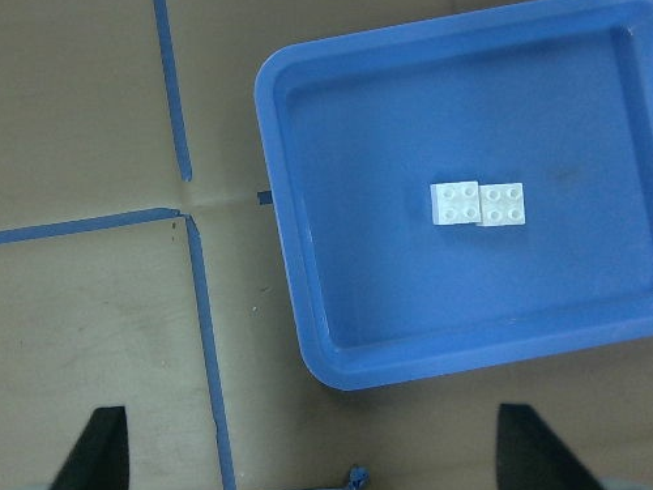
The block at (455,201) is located 33.9 centimeters from the end effector's fingertips.
